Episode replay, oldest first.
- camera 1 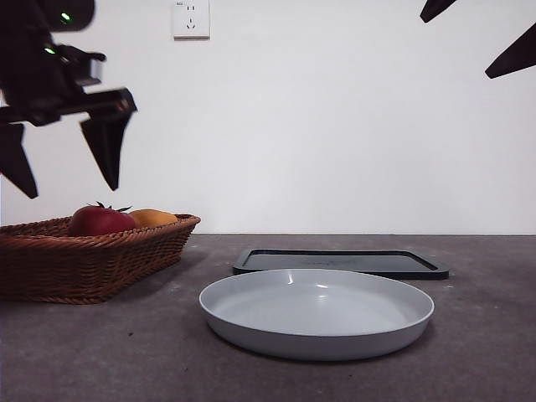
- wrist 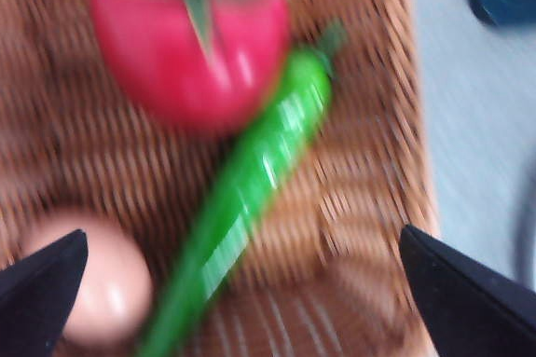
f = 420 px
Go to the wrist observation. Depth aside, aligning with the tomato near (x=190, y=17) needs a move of 2.0 centimeters left and 5.9 centimeters up.
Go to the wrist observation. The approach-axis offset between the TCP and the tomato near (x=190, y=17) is 4.4 centimeters.
